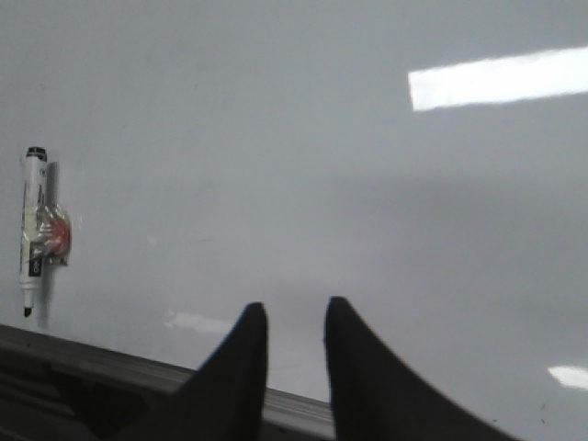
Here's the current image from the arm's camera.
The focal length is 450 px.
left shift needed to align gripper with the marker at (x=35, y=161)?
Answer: Yes.
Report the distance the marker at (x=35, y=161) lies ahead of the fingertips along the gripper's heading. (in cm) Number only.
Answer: 27.7
